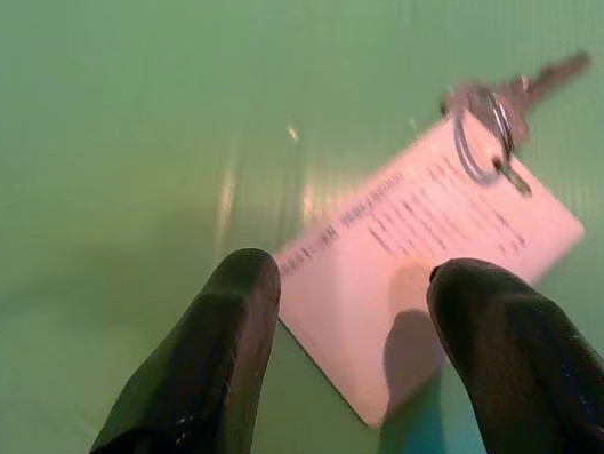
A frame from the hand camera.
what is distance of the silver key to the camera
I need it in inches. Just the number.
5.5
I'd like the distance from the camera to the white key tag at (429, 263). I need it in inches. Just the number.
4.6
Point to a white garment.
White garment not visible
